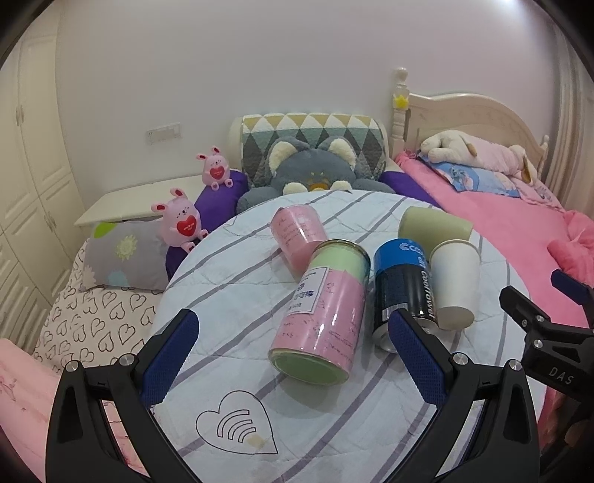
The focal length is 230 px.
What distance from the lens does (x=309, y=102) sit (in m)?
0.988

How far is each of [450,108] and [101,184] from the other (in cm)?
232.4

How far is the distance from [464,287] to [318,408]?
7.29 inches

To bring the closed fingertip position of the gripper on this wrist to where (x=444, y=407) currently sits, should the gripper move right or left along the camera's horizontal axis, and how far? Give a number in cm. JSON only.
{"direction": "right", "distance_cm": 4.5}

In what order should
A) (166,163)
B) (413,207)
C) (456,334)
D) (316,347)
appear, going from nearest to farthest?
(316,347) < (456,334) < (413,207) < (166,163)

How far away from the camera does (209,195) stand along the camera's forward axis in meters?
0.767

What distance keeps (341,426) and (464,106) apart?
5.115 feet

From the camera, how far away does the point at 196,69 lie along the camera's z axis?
83.3 centimetres

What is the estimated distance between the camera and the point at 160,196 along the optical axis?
1.062m

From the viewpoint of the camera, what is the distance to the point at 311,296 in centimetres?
17.9

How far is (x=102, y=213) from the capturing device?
3.224ft

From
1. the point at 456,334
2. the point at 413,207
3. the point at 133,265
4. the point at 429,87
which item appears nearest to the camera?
the point at 456,334

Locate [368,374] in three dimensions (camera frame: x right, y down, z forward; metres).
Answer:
(0.070, 0.119, 0.177)

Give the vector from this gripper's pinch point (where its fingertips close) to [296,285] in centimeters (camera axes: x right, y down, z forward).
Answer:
(0.5, 1.4, 13.6)

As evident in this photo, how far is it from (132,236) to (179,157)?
57.7 cm

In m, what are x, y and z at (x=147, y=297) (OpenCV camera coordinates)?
(-0.574, 0.212, 0.765)

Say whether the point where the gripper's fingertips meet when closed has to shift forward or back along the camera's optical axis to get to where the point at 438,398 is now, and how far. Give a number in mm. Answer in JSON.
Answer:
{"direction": "back", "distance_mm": 75}

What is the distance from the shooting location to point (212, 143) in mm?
1110

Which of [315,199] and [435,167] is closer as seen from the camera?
[315,199]

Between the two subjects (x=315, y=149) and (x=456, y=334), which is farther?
(x=315, y=149)

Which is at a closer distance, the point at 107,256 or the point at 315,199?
the point at 315,199

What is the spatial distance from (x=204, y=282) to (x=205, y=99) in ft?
3.603

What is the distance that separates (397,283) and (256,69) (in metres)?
1.149

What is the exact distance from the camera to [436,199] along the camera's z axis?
30.24 inches

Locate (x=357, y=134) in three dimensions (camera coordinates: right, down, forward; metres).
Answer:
(0.302, -0.506, 0.935)

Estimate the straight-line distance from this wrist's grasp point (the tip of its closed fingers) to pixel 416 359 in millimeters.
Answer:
76

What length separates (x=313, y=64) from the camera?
857 millimetres
